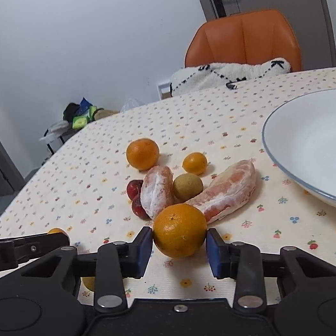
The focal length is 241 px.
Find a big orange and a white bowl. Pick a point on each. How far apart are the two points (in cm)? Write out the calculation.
Big orange: at (179, 230), depth: about 13.9 cm
White bowl: at (302, 156), depth: about 20.9 cm
Difference across the image: about 12.8 cm
Depth difference = 20.9 - 13.9 = 7.0 cm
Distance = sqrt(difference across the image^2 + depth difference^2) = sqrt(12.8^2 + 7.0^2) = 14.6 cm
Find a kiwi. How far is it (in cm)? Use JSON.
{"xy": [188, 187], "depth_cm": 21.4}
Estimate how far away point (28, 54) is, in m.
1.640
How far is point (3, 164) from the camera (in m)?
2.230
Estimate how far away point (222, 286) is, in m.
0.144
